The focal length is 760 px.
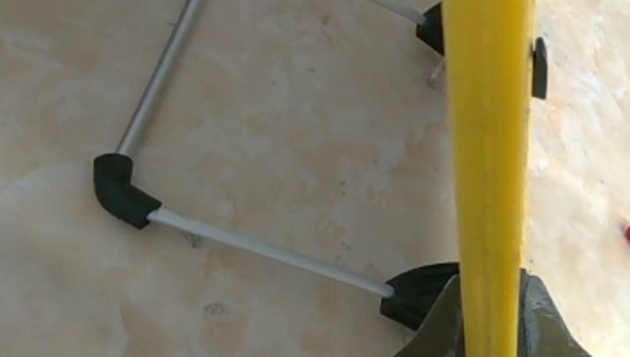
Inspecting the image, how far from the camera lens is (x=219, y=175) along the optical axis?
0.28 metres

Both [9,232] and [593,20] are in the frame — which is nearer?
[9,232]

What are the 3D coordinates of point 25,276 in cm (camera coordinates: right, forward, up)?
(-7.6, 22.9, -2.7)

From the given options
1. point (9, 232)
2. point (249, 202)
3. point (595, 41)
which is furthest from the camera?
point (595, 41)

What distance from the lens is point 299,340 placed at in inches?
9.99

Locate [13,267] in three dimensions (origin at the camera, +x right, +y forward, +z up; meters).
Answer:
(-0.079, 0.229, -0.024)

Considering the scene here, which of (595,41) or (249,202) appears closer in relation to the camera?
(249,202)

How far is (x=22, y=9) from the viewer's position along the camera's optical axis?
27.8 cm

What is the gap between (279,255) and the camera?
0.27 metres

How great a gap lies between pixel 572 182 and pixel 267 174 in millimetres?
171

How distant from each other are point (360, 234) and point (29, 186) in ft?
0.36

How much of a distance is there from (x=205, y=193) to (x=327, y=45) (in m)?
0.10

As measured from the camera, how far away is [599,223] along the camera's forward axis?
367 mm

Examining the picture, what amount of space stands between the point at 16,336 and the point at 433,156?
17.9 centimetres

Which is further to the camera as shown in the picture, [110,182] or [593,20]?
[593,20]

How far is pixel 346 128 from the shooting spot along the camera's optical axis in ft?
1.04

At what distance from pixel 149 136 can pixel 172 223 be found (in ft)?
0.11

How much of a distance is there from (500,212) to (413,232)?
230mm

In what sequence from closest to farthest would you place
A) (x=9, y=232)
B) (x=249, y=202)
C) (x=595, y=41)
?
1. (x=9, y=232)
2. (x=249, y=202)
3. (x=595, y=41)

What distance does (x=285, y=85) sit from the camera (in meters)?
0.32

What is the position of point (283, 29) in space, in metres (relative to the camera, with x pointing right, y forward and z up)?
(-0.012, 0.333, 0.063)

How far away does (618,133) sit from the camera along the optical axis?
42.4 cm

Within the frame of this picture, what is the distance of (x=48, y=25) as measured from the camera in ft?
0.92
